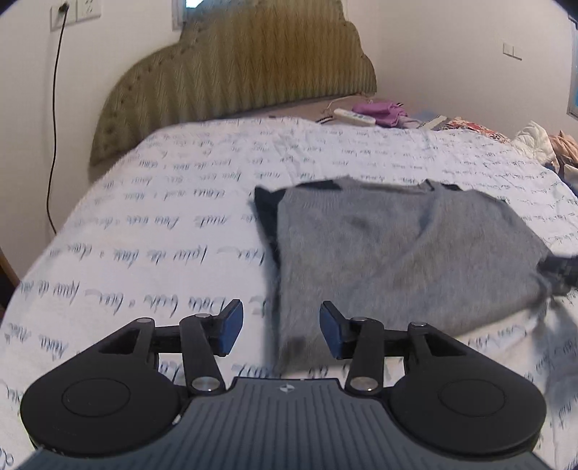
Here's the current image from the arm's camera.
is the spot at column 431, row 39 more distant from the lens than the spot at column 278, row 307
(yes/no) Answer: yes
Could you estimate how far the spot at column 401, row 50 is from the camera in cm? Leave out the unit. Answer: 157.1
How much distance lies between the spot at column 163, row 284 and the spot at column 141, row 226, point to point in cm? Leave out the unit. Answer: 10.8
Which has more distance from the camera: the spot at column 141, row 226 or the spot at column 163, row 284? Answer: spot at column 141, row 226
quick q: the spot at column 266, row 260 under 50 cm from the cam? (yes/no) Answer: yes
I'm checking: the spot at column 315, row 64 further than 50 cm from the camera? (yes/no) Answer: yes
